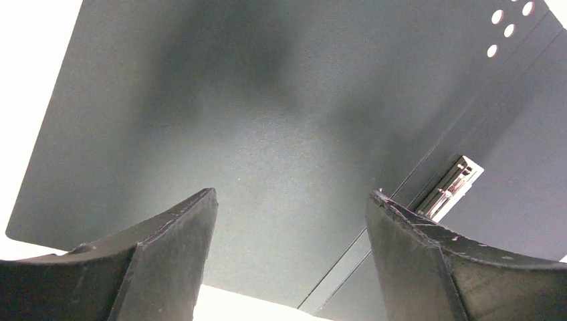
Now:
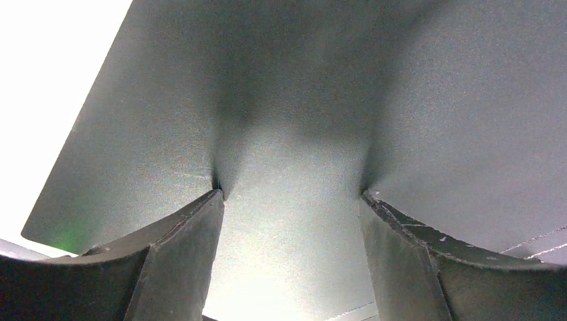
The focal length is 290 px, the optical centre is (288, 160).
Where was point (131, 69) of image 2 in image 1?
[80, 83]
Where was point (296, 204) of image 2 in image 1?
[230, 166]
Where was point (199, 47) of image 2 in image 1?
[120, 57]
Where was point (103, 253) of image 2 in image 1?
on the gripper
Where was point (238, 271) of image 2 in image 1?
[211, 255]
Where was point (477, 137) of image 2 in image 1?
[326, 71]
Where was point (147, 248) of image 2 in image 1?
on the gripper
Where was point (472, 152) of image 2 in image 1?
[330, 83]
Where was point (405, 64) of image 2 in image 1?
[251, 33]
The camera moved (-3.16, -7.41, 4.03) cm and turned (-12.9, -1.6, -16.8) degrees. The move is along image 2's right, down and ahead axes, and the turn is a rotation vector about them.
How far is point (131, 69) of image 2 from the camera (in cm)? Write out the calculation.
Same point in image 1: (80, 83)
Lens distortion: small
Corrected for the turn = (80, 83) rotated by (12.9, 1.6, 16.8) degrees = (113, -54)
Disparity in y = -54 - 69 = -123 px
Pixels from centre = -54 - 160 = -214 px
Depth = (focal length · move down - pixels from centre · move ahead) / disparity = (290 · (-7.41) - (-214) · 4.03) / (-123) = (-2148.9 - (-862.42)) / (-123) = -1286.48 / (-123) = 10.5 cm
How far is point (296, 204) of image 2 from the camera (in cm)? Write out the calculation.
Same point in image 1: (230, 166)
Lens distortion: small
Corrected for the turn = (230, 166) rotated by (12.9, 1.6, 16.8) degrees = (247, 85)
Disparity in y = 85 - 204 = -119 px
Pixels from centre = 85 - 160 = -75 px
Depth = (focal length · move down - pixels from centre · move ahead) / disparity = (290 · (-7.41) - (-75) · 4.03) / (-119) = (-2148.9 - (-302.25)) / (-119) = -1846.65 / (-119) = 15.5 cm
